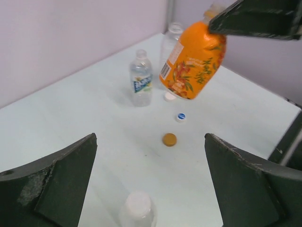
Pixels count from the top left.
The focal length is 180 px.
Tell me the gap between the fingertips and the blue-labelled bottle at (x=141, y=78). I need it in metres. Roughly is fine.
Approx. 0.41 metres
